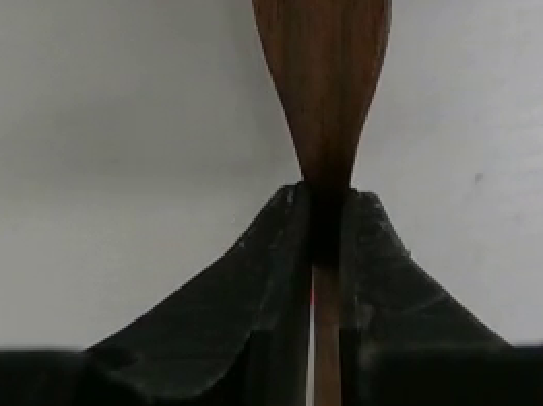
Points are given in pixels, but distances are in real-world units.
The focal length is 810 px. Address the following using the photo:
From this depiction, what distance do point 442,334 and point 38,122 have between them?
0.377 feet

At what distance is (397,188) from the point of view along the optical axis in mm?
166

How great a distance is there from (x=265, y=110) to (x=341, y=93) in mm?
25

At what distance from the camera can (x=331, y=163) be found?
14.5 centimetres

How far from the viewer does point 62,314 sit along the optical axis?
0.195 m

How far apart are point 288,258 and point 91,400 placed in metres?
0.068

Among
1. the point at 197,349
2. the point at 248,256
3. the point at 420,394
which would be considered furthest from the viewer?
the point at 248,256

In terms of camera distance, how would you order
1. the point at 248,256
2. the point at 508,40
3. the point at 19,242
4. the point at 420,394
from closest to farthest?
the point at 420,394 → the point at 248,256 → the point at 508,40 → the point at 19,242

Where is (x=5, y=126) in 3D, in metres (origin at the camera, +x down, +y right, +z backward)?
(-0.016, -0.055, -0.172)

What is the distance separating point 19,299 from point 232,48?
8.1cm

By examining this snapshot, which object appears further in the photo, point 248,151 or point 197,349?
point 248,151

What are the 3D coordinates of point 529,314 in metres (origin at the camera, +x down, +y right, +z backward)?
(0.025, 0.057, -0.177)

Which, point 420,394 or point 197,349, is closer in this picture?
point 420,394

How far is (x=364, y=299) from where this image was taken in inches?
3.63

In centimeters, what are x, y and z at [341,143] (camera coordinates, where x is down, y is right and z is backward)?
(-1.1, 1.3, -14.4)

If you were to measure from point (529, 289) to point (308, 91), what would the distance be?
71mm

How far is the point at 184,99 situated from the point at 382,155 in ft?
0.136

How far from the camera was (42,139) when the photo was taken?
173 mm

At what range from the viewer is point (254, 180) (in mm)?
170

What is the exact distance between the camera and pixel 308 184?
14.5 cm

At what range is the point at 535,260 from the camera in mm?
170

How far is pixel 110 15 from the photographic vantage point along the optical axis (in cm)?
15.7
